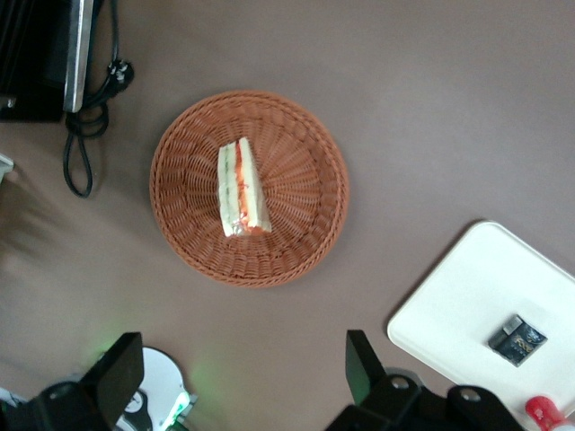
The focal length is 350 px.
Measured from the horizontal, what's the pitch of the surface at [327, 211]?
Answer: Approx. 62°.
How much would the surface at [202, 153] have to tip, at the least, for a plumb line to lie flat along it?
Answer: Approx. 85°.
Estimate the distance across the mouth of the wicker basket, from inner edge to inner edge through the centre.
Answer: Approx. 275 millimetres.
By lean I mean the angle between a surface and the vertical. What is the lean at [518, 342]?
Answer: Approx. 86°.
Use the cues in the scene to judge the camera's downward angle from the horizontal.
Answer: Approx. 75°.
